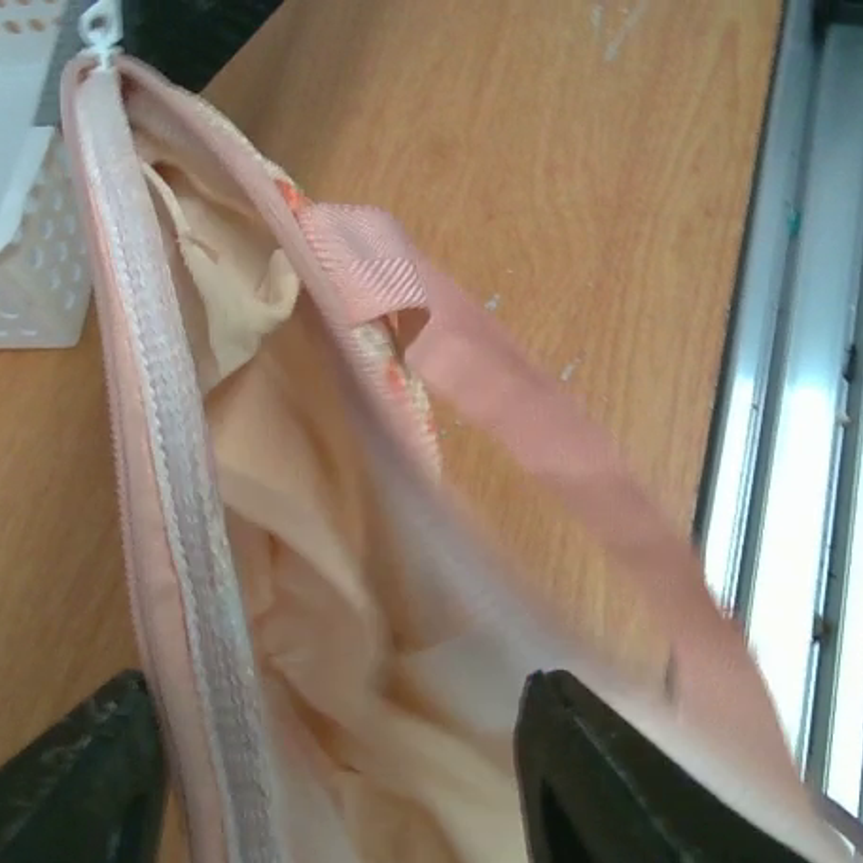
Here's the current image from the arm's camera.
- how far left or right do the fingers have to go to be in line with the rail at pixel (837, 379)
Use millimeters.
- right by 194 mm
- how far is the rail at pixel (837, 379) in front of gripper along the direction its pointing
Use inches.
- about 8.1 in
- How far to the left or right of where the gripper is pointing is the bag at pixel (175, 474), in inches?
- left by 0.9 in
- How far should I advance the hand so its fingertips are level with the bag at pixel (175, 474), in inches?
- about 0.7 in
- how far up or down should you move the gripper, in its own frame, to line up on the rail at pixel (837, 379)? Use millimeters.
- down by 30 mm
